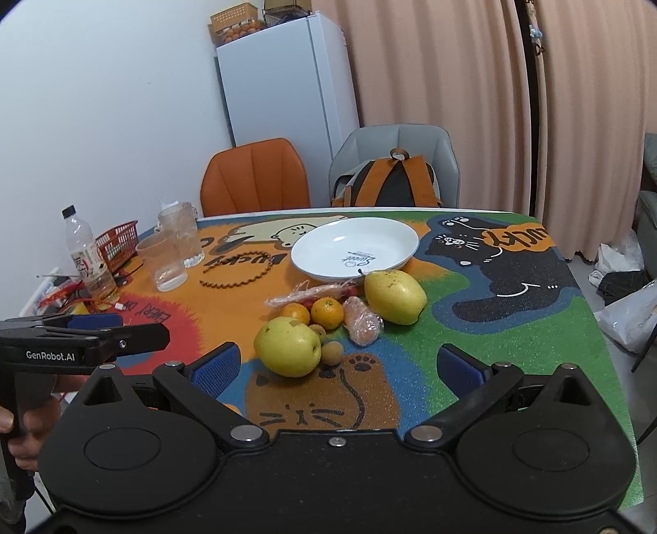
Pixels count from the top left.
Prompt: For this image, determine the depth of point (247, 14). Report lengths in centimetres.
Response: 99.9 centimeters.

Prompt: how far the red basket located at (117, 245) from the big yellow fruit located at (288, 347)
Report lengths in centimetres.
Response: 66.6 centimeters.

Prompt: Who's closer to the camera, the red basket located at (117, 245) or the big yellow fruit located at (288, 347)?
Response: The big yellow fruit.

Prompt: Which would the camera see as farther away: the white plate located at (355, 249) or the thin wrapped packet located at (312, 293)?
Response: The white plate.

